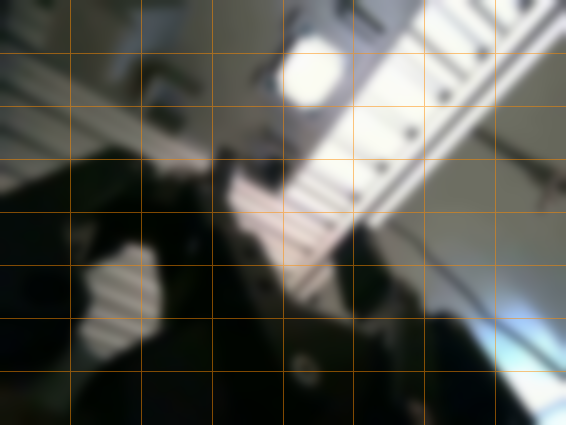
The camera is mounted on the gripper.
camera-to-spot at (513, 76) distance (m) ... 0.29
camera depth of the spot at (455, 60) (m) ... 0.28
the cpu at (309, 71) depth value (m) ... 0.26
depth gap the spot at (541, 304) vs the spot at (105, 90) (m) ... 1.32
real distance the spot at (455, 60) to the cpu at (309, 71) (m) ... 0.12
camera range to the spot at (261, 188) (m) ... 0.29
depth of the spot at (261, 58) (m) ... 0.27
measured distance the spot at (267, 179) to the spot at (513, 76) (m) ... 0.22
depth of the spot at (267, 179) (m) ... 0.30
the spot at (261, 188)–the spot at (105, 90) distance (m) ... 0.15
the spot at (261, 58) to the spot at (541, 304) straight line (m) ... 1.89
